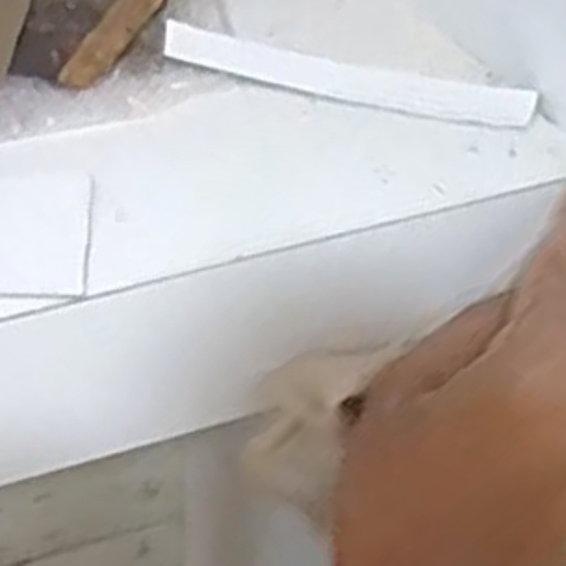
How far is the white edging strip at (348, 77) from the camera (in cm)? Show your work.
Edges: (161, 42), (534, 117)
True size ≈ 13.3 cm
Apparent size = √((534 - 161)² + (117 - 42)²) = 380 px
Focal length ≈ 1140 px
Distance = focal length × true size / apparent size = 1140 × 13.3 / 380 = 39.9 cm
